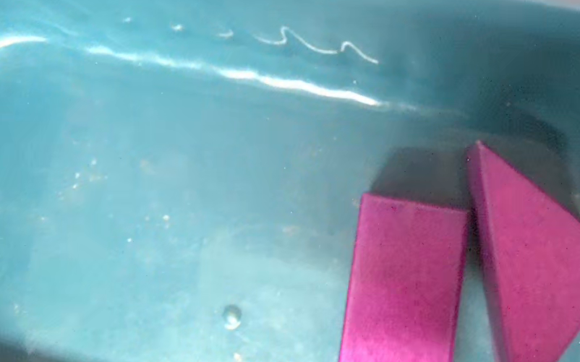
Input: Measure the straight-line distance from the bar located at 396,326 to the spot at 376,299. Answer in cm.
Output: 0.8 cm
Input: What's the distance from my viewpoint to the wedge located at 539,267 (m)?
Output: 0.102 m
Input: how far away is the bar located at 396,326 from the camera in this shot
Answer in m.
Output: 0.117 m
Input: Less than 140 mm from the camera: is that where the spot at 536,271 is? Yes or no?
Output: yes
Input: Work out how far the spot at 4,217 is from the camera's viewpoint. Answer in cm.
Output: 17.0 cm
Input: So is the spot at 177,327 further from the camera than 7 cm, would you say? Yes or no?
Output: yes
